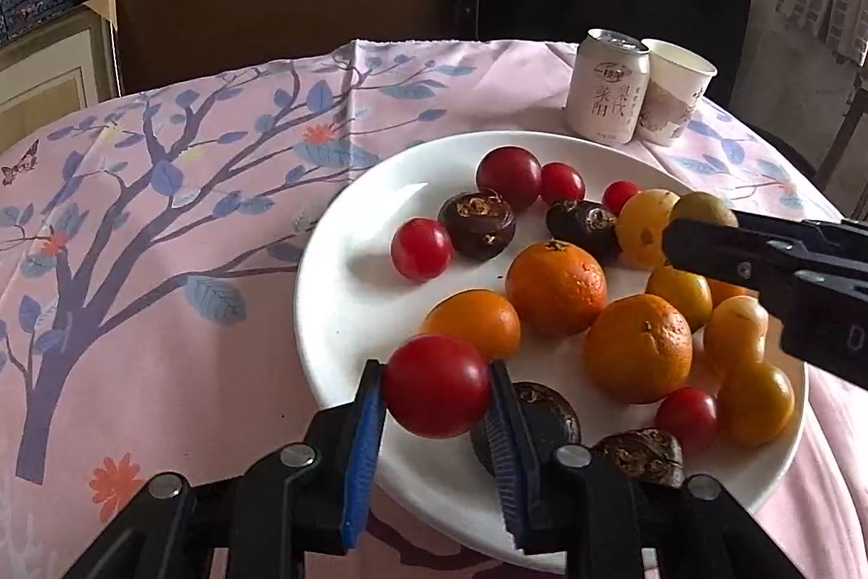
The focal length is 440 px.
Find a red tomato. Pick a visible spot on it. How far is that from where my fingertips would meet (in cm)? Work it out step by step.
Where the fingertips would meet: pixel (432, 380), depth ≈ 13.1 cm
Red tomato: pixel (437, 387), depth ≈ 10.9 cm
Ahead = object depth - fingertip depth = 10.9 - 13.1 = -2.2 cm
Right of the fingertips ≈ 0.1 cm
Down from the fingertips ≈ -0.4 cm
Straight-line distance = sqrt(ahead^2 + right^2 + down^2) = sqrt((-2.2)^2 + 0.1^2 + (-0.4)^2) = 2.2 cm
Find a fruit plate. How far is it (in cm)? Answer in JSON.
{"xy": [354, 309], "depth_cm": 19.4}
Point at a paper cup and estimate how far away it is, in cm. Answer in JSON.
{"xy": [678, 75], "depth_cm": 30.1}
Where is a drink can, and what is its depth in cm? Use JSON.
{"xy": [611, 68], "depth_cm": 29.9}
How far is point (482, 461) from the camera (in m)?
0.150
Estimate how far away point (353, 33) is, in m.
0.932
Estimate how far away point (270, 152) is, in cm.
31.6
